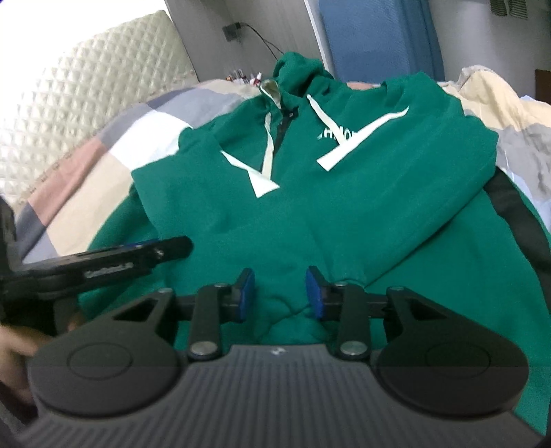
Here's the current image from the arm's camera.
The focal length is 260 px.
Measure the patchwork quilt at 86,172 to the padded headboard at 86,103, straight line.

Approx. 37.5 centimeters.

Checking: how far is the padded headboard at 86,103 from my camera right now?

Approx. 62.6 centimeters.

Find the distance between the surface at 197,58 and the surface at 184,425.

Approx. 132.0 centimeters.

